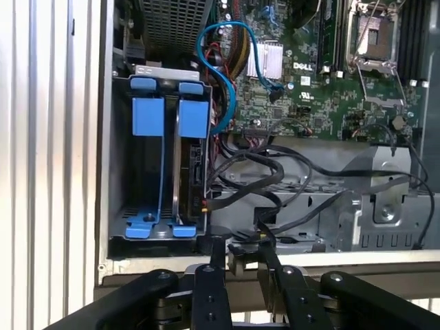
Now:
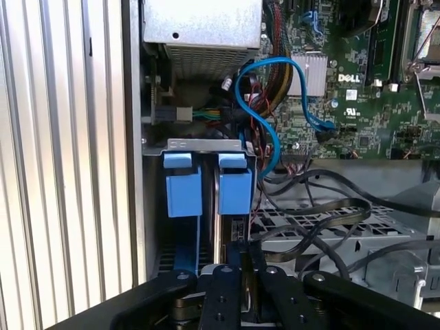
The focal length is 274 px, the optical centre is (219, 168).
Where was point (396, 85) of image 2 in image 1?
[341, 72]
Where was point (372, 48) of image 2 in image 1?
[321, 42]
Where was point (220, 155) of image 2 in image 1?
[180, 83]
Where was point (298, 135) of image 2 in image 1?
[259, 113]
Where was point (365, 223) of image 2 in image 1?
[319, 188]
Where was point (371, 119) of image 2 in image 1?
[323, 103]
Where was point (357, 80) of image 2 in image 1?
[309, 68]
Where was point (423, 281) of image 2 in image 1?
[359, 211]
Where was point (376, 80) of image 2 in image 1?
[324, 67]
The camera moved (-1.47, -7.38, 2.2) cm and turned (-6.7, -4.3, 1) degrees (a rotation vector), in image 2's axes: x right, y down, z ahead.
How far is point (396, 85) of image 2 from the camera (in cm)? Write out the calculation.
Match in image 1: (341, 72)
Lens distortion: small
Corrected for the turn = (341, 72) rotated by (6.7, 4.3, -1) degrees = (372, 27)
Shift in y = 27 − 85 = -58 px
Pixels from centre = 27 − 168 = -141 px
Depth = (focal length × move down − pixels from centre × move ahead) ÷ shift = (274 × (-7.38) − (-141) × 2.2) ÷ (-58) = (-2022.12 − (-310.2)) ÷ (-58) = -1711.92 ÷ (-58) = 29.5 cm
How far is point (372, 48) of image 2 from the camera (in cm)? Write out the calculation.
Match in image 1: (321, 42)
Lens distortion: small
Corrected for the turn = (321, 42) rotated by (6.7, 4.3, -1) degrees = (350, -6)
Shift in y = -6 − 48 = -54 px
Pixels from centre = -6 − 168 = -174 px
Depth = (focal length × move down − pixels from centre × move ahead) ÷ shift = (274 × (-7.38) − (-174) × 2.2) ÷ (-54) = (-2022.12 − (-382.8)) ÷ (-54) = -1639.32 ÷ (-54) = 30.4 cm
